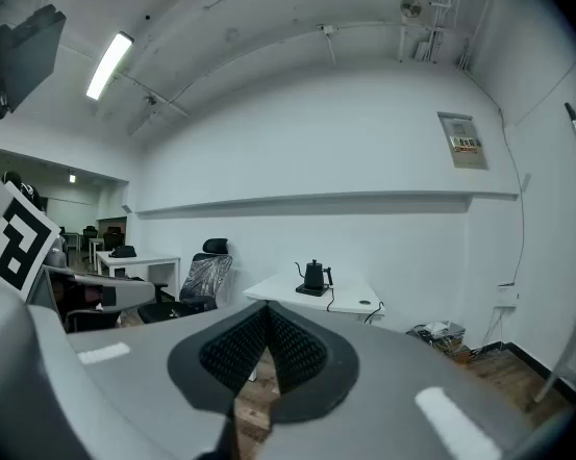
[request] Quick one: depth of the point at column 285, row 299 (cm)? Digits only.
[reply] 86.4
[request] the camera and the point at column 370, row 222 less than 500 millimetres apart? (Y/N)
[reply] N.
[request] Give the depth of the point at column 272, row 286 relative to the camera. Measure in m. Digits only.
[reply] 1.064
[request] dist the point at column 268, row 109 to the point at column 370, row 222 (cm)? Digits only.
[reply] 154.5
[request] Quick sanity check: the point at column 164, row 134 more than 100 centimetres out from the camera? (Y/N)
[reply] Y.
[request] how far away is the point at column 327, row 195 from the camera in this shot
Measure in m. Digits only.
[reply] 1.291
